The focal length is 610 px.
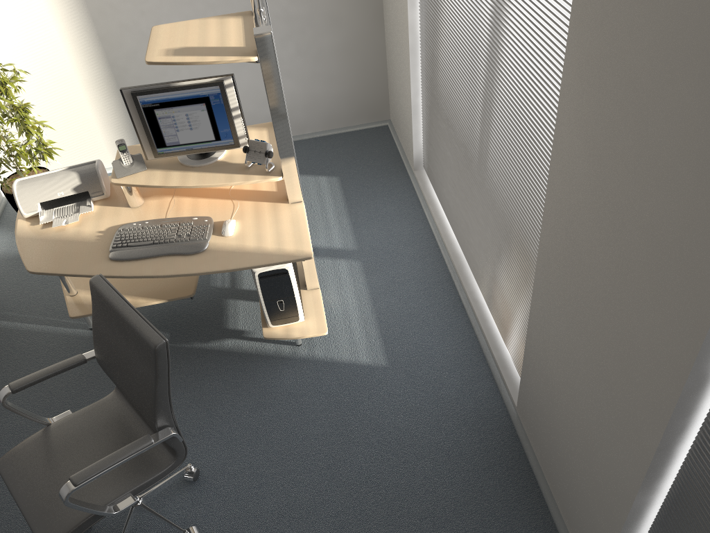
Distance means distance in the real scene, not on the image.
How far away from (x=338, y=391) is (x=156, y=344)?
1.26 m

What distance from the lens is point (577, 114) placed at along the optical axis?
1.68 meters

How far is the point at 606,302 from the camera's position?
1.72 m

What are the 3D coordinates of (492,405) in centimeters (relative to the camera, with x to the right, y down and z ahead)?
(65, 65, 289)

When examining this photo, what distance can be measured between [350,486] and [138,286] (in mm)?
1576

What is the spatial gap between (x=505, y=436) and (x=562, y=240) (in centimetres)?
118

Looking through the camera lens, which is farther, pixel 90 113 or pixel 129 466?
pixel 90 113

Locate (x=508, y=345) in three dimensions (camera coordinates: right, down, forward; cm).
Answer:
(74, 38, 297)

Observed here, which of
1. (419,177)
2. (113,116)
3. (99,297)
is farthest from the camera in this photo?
(113,116)

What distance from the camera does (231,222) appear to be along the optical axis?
2871 mm

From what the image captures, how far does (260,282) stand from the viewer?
297 centimetres

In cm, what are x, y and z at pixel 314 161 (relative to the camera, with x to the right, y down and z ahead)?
(-30, -79, 460)

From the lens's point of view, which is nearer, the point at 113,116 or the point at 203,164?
the point at 203,164

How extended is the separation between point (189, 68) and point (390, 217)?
1.81m

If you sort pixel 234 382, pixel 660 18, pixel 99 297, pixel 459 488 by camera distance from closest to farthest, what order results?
pixel 660 18 → pixel 99 297 → pixel 459 488 → pixel 234 382

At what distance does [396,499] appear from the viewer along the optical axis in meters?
2.60

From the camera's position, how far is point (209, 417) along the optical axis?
9.84 ft

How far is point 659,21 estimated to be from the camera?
125 centimetres

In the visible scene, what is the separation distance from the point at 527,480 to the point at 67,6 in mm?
3905

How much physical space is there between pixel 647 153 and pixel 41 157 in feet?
13.0

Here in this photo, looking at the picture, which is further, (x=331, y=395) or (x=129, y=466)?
(x=331, y=395)

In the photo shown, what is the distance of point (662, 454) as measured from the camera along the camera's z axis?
63.5 inches

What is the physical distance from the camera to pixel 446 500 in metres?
2.58
